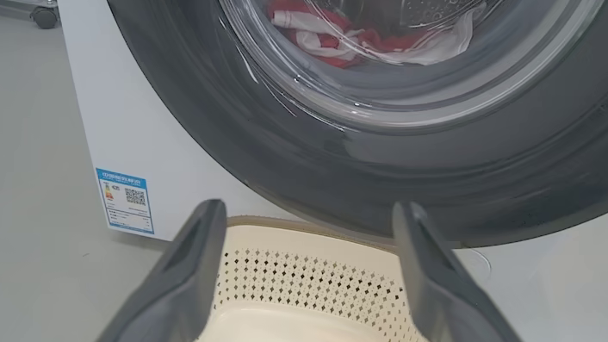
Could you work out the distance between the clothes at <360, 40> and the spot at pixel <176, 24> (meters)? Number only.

0.197

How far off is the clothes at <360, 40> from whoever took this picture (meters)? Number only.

0.469

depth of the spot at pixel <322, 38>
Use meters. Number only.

0.457

